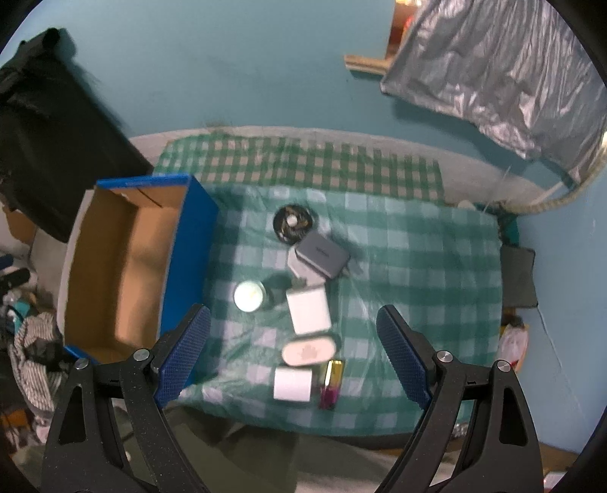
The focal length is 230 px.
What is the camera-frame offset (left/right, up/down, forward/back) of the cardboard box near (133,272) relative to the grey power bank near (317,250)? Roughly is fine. 0.33 m left, 0.04 m down, 0.07 m forward
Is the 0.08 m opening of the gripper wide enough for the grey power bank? Yep
